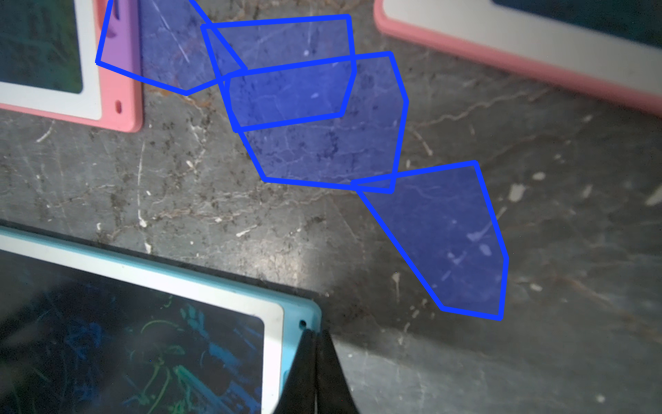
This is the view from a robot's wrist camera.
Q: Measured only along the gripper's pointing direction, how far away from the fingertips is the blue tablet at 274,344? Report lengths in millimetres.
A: 6 millimeters.
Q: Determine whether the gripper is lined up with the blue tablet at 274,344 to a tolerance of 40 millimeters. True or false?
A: True.
